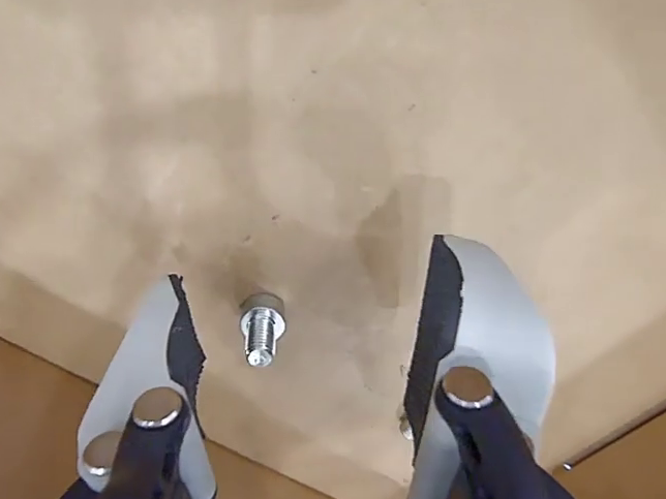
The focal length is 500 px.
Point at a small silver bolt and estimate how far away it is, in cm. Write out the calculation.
Location: (262, 310)
Edges: (262, 292), (262, 366)
Apparent span = 366 - 292 = 74 px
Real span ≈ 2.0 cm
Depth = focal length · real span / apparent span = 500 · 2.0 / 74 = 13.5 cm
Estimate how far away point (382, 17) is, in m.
0.103
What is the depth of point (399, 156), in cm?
12.0
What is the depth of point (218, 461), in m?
0.164
